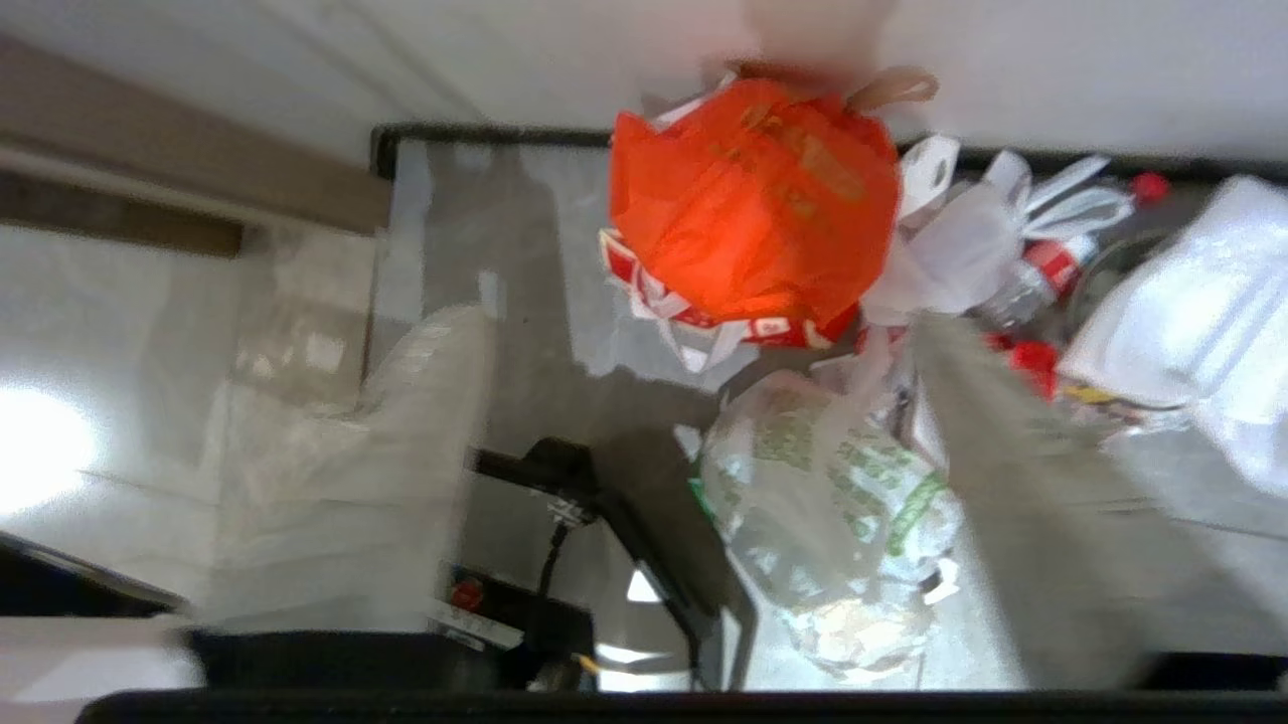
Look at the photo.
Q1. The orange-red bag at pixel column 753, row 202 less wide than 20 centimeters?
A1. No

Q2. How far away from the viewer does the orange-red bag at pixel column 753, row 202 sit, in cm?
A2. It's roughly 51.6 centimeters from the lens.

